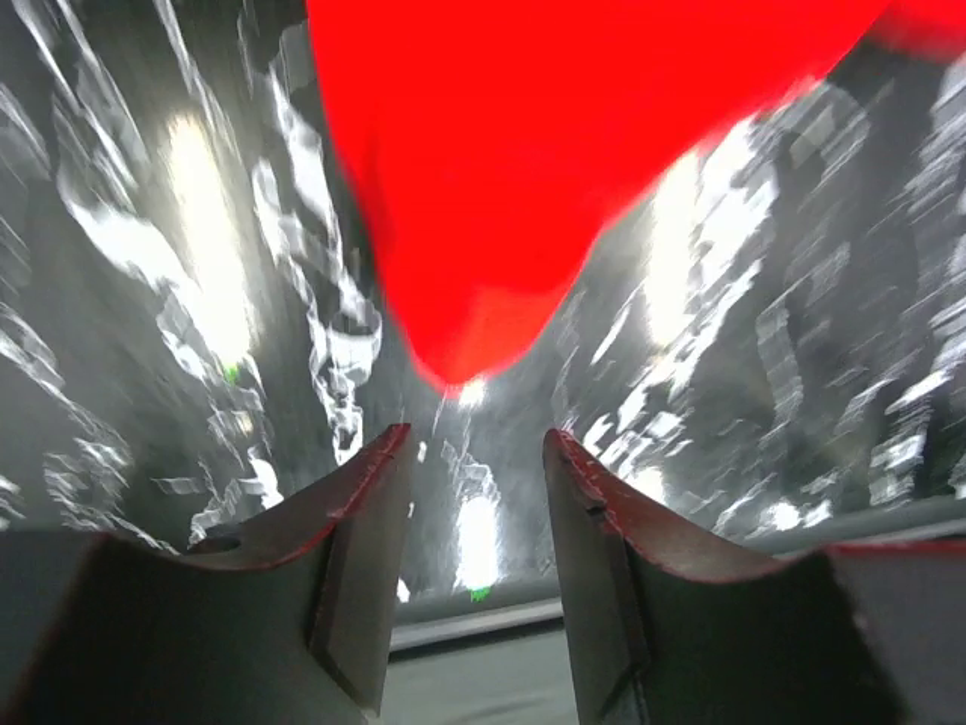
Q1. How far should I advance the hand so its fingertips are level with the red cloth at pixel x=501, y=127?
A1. Approximately 10.9 centimetres.

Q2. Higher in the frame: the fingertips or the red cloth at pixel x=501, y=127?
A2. The red cloth at pixel x=501, y=127.

